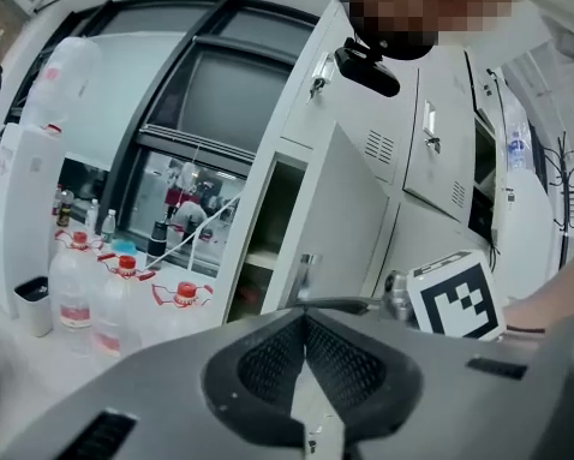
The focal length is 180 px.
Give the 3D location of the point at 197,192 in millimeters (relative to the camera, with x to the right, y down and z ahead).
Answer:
(-593, -241, 1123)

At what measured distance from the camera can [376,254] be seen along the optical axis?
1.168 feet

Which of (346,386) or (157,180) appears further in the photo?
(157,180)

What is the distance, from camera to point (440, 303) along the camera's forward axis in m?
0.09

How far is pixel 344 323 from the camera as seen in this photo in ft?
0.28

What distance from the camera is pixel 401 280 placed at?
0.17 metres

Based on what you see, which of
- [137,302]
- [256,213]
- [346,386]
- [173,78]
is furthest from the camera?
[173,78]

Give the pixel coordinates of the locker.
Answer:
[263, 215]

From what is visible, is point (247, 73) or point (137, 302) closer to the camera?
point (137, 302)

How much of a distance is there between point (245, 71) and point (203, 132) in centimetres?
54.1

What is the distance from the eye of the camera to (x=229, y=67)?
1.00m

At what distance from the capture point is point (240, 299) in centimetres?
59.5

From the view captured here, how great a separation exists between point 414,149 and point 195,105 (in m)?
1.37

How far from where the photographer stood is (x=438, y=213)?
376 mm

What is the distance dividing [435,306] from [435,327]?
0.01 meters

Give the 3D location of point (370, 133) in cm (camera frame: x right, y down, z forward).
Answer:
(18.1, -20.9, 34.0)

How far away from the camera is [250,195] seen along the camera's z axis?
1.060 ft

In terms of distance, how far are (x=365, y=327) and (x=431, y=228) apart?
1.446 ft
